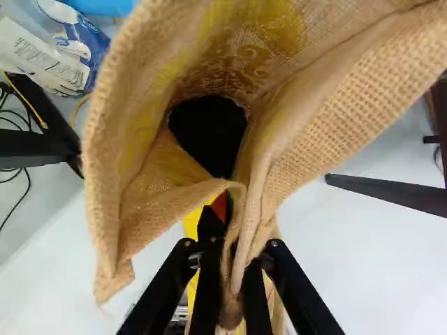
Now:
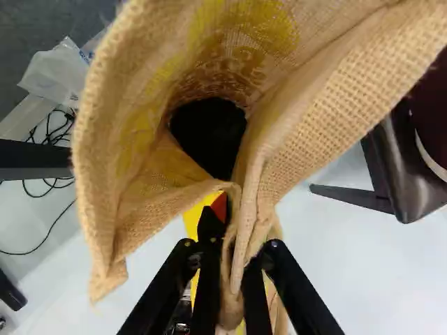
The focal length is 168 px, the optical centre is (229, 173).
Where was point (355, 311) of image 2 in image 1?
[369, 317]
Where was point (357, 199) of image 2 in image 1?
[409, 199]
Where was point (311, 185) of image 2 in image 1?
[326, 175]
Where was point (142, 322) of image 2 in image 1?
on the gripper
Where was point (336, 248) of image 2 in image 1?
[353, 249]
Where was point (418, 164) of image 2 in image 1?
out of view
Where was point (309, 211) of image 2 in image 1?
[322, 206]
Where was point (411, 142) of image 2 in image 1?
out of view
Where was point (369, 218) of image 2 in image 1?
[393, 214]
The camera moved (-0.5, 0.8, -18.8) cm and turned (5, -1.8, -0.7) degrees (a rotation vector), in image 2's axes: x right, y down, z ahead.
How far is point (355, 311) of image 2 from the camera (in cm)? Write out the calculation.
Same point in image 1: (369, 317)
Lens distortion: too large to triangulate
Depth by eye ~ 82.6 cm
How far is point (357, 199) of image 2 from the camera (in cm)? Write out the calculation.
Same point in image 1: (409, 199)
Lens distortion: too large to triangulate
Depth by eye ~ 51.2 cm
